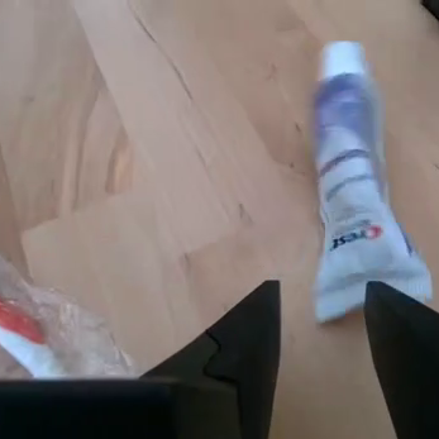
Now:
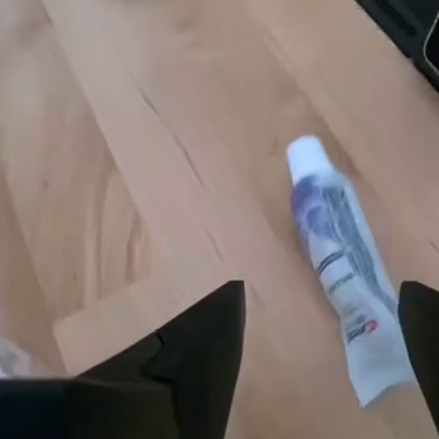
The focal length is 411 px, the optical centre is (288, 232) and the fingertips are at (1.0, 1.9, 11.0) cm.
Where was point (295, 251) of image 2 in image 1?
[290, 170]
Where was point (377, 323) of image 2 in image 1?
[382, 229]
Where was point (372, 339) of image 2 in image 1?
[368, 247]
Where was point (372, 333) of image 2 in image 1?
[374, 240]
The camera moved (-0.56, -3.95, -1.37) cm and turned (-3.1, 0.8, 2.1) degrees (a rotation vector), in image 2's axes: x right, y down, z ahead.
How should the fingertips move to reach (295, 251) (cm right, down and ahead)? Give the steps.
In image 1: (290, 170)
Lens distortion: small
Without the rotation = (290, 170) rotated by (3.1, -0.8, -2.1) degrees = (282, 147)
Disparity in y = 147 - 251 = -104 px
Pixels from centre = 147 - 232 = -85 px
Depth = (focal length · move down - pixels from centre · move ahead) / disparity = (411 · (-3.95) - (-85) · (-1.37)) / (-104) = (-1623.45 - 116.45) / (-104) = -1739.9 / (-104) = 16.7 cm
Right of the camera = (x - centre x) · depth / focal length = (295 - 288) · 16.7 / 411 = 0.3 cm
Down from the camera = (y - centre y) · depth / focal length = (251 - 232) · 16.7 / 411 = 0.8 cm
From the fingertips = (right, down, depth) - fingertips = (0.3, 0.8, 16.7) - (1.0, 1.9, 11.0) = (-0.7, -1.1, 5.7) cm
Between the fingers? no
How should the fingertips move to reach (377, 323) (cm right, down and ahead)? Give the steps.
In image 1: (382, 229)
Lens distortion: small
Without the rotation = (382, 229) rotated by (3.1, -0.8, -2.1) degrees = (376, 203)
Disparity in y = 203 - 323 = -120 px
Pixels from centre = 203 - 232 = -29 px
Depth = (focal length · move down - pixels from centre · move ahead) / disparity = (411 · (-3.95) - (-29) · (-1.37)) / (-120) = (-1623.45 - 39.73) / (-120) = -1663.18 / (-120) = 13.9 cm
Right of the camera = (x - centre x) · depth / focal length = (377 - 288) · 13.9 / 411 = 3.0 cm
Down from the camera = (y - centre y) · depth / focal length = (323 - 232) · 13.9 / 411 = 3.1 cm
From the fingertips = (right, down, depth) - fingertips = (3.0, 3.1, 13.9) - (1.0, 1.9, 11.0) = (2.0, 1.2, 2.9) cm
Between the fingers? no
